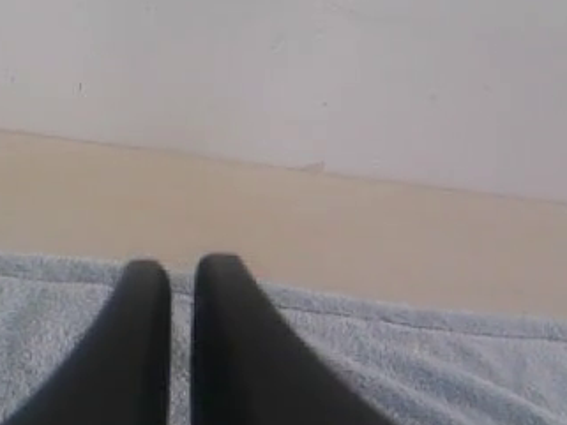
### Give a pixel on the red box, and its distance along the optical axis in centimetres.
I don't see a red box.

### How far is the point at (106, 189) away from the point at (22, 320)?
About 16.5 cm

### Give a pixel on the towel, and its distance along the optical axis in centimetres.
(468, 415), 54.6 cm

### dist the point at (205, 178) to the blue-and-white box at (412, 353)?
I can't tell, because I don't see any blue-and-white box.

### I'd like the distance from the camera to the point at (128, 235).
About 58.4 cm

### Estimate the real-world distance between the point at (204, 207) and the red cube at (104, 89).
This photo doesn't show any red cube.

